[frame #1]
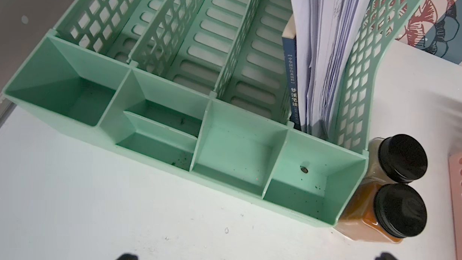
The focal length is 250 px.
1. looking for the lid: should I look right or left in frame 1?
Right.
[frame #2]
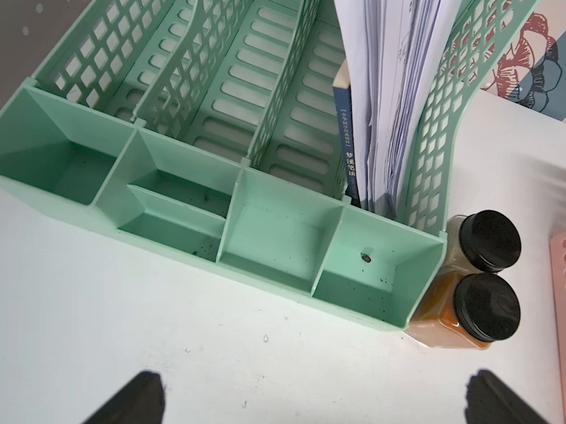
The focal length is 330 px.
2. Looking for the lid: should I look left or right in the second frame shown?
Right.
